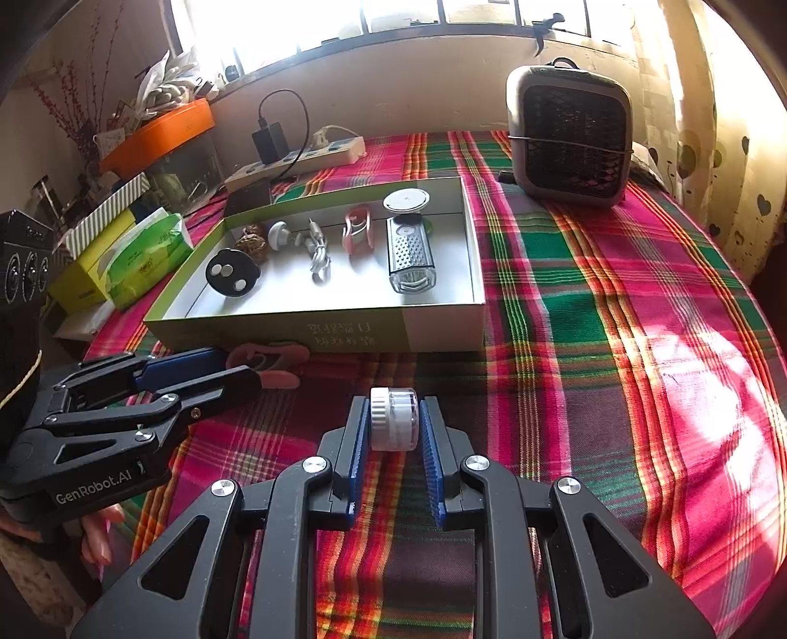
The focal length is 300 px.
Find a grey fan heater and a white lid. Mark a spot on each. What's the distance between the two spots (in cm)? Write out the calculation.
Grey fan heater: pixel (571, 143), depth ≈ 18.3 cm
White lid: pixel (394, 418), depth ≈ 10.2 cm
Difference in the image plane ≈ 23.8 cm
Depth difference = 18.3 − 10.2 = 8.1 cm
Distance = √(difference in the image plane² + depth difference²) = √(23.8² + 8.1²) = 25.1 cm
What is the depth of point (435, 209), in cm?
23.9
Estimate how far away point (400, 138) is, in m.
0.45
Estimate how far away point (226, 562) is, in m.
0.04
